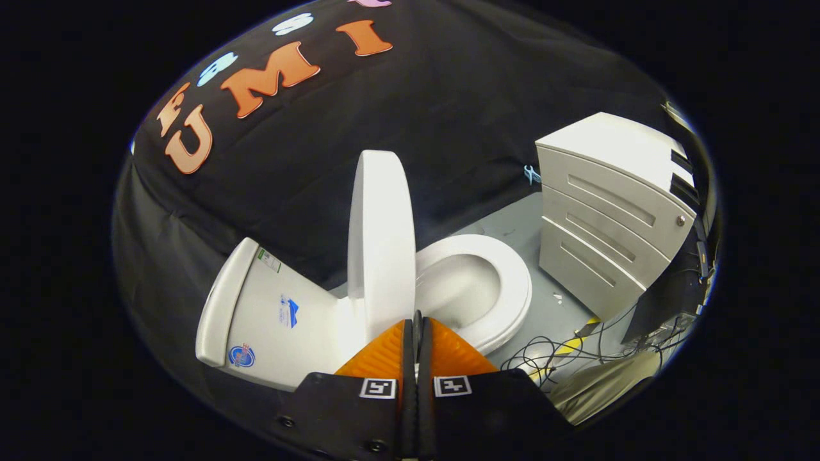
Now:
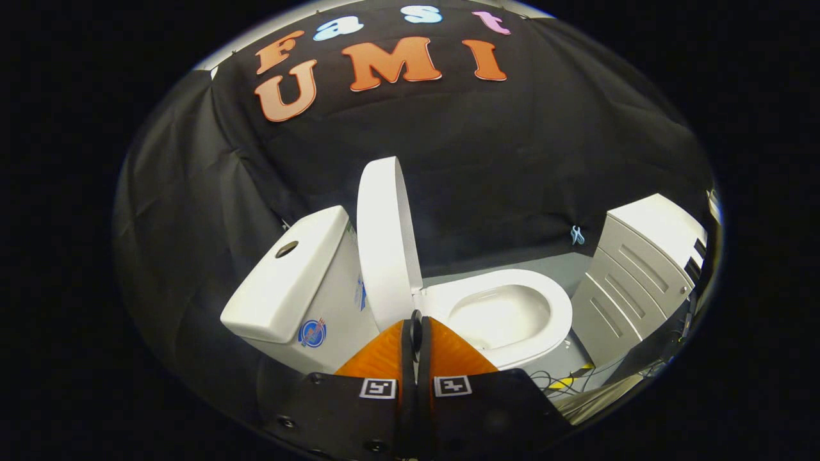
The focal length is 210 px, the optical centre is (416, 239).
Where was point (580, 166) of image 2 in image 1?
[506, 105]
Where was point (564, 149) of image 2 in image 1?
[480, 93]
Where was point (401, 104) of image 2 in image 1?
[289, 111]
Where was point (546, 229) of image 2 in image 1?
[497, 177]
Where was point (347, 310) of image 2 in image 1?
[272, 331]
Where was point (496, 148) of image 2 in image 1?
[400, 116]
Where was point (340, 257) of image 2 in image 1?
[250, 286]
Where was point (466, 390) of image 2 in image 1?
on the gripper
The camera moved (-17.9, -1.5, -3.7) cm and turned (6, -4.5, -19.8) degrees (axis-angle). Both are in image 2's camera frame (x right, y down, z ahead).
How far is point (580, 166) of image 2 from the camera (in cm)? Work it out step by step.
Same point in image 1: (506, 105)
Lens distortion: too large to triangulate
Depth ≈ 82.7 cm
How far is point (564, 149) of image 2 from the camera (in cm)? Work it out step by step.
Same point in image 1: (480, 93)
Lens distortion: too large to triangulate
Depth ≈ 79.5 cm
